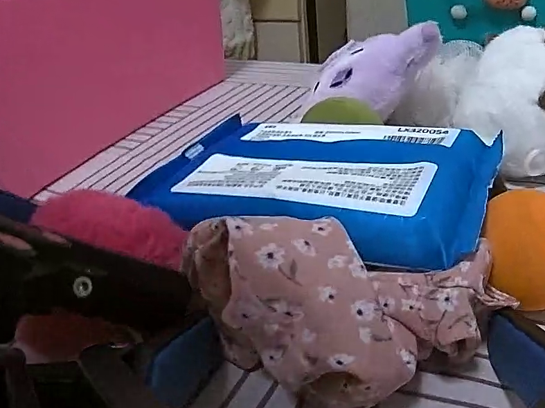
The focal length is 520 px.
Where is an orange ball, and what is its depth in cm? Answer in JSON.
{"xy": [538, 247], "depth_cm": 14.5}
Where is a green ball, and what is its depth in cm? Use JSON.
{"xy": [342, 110], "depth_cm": 23.9}
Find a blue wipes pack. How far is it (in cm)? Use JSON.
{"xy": [332, 187], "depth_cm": 15.9}
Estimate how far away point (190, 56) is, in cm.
36.8
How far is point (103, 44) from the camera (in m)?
0.28
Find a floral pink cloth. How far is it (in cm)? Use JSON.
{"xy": [332, 317], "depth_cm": 10.8}
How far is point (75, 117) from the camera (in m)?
0.27
